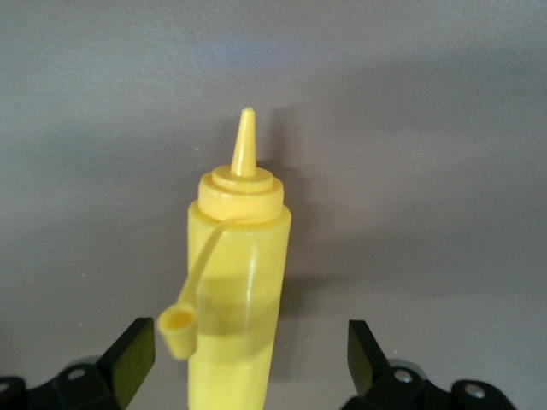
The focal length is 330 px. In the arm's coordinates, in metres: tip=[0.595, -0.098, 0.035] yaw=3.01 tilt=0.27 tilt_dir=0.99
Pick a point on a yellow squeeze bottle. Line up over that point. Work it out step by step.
Yellow squeeze bottle: at (220, 324)
Where the gripper would land: (253, 326)
Gap right in the image: about -0.014 m
Gap up in the image: about 0.009 m
Image right, in the arm's axes = (cos(yaw), sin(yaw)) = (cos(3.01), sin(3.01)) = (-0.991, 0.131)
Image up, in the arm's axes = (-sin(yaw), cos(yaw)) = (-0.131, -0.991)
Move = gap right * image right + gap up * image up = -0.014 * (-0.991, 0.131) + 0.009 * (-0.131, -0.991) = (0.013, -0.011) m
New position = tip + move = (0.595, -0.098) + (0.013, -0.011) = (0.608, -0.109) m
Length of the move = sqrt(0.013^2 + (-0.011)^2) = 0.017 m
Lined up before the move (within 0.02 m)? 0.017 < 0.02, so yes
